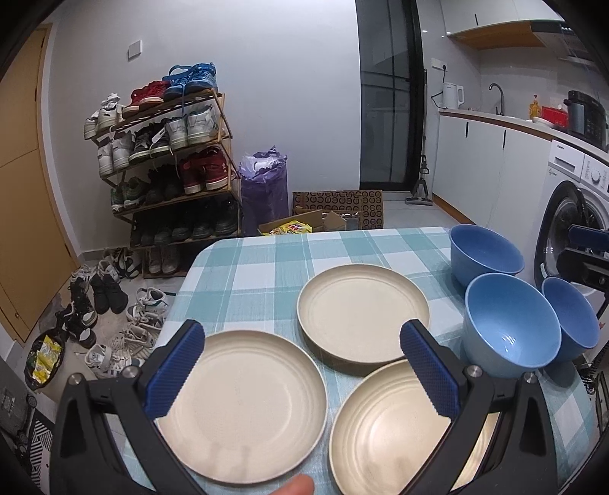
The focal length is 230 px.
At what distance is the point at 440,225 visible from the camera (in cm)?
155.9

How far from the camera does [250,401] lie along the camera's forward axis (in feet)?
0.737

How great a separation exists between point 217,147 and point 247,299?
81.8 centimetres

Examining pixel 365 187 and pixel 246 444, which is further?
pixel 365 187

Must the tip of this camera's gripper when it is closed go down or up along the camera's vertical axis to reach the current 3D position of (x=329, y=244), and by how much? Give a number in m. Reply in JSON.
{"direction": "up", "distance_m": 0.053}

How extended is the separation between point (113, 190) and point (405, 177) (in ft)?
7.113

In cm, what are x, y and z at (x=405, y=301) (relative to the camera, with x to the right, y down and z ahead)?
(16.3, 7.8, 34.1)

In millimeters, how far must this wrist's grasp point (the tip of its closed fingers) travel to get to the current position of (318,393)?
150

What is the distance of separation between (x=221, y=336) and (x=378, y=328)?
0.219 metres

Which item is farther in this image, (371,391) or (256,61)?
(256,61)

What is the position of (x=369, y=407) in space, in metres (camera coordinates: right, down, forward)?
(0.071, 0.167, 0.204)

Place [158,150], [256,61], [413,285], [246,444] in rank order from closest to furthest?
[246,444], [413,285], [158,150], [256,61]

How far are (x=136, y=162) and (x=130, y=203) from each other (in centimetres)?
21.0

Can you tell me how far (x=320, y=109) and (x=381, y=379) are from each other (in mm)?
1140

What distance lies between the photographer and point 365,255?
1.549ft

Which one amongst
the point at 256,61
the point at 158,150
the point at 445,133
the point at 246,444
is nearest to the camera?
the point at 246,444

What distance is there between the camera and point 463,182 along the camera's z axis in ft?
4.732

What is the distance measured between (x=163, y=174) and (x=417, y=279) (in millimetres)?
1110

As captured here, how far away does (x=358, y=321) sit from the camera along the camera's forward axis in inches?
12.95

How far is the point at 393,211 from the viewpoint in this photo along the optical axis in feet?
5.811

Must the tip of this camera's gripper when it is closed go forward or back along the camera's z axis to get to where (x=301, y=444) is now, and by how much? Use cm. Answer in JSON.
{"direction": "forward", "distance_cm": 4.9}

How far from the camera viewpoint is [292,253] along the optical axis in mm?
491

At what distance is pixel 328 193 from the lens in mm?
1192

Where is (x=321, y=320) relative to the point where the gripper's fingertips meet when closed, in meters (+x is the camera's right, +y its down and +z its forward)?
(0.028, 0.064, 0.203)

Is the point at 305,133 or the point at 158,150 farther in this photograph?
the point at 305,133

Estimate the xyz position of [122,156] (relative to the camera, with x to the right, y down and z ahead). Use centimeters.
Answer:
(-78.1, -41.7, 72.2)

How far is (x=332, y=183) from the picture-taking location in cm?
121.1
